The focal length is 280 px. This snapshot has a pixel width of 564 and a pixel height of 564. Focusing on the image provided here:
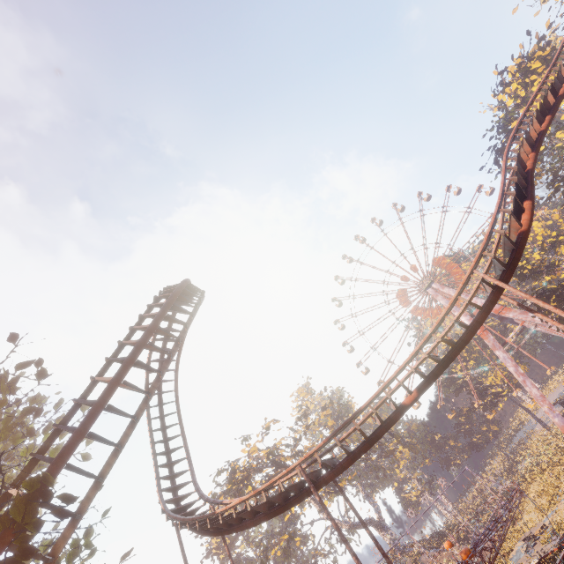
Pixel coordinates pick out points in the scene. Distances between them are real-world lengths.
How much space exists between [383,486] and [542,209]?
208ft

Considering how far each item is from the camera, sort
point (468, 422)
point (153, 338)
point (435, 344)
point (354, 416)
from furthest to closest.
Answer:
1. point (468, 422)
2. point (153, 338)
3. point (435, 344)
4. point (354, 416)

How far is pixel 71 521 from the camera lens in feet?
26.4

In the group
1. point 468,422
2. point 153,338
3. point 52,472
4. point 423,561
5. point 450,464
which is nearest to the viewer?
point 52,472

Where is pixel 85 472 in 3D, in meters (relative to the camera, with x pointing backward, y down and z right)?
(-8.45, 5.71, -5.87)

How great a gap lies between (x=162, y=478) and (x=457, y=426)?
6294 cm

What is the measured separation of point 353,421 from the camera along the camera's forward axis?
1101 cm

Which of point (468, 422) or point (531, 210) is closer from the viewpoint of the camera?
point (531, 210)

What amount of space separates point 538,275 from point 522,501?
2759cm

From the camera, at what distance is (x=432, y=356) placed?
1150cm

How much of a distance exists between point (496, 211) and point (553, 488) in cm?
3379

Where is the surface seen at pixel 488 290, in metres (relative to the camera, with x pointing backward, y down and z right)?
(-11.42, 0.34, 8.37)

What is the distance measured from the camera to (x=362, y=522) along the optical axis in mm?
10875

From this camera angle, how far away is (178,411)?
21.5 meters

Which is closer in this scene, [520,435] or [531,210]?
[531,210]

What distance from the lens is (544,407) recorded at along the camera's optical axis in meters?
37.4

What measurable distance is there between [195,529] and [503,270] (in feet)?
59.1

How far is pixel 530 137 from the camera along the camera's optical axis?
47.6ft

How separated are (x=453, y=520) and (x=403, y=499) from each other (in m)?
10.7

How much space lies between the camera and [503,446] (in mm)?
64562

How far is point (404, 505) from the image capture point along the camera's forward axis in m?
64.8

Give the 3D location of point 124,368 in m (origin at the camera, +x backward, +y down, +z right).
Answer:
(-10.34, 3.18, -5.77)
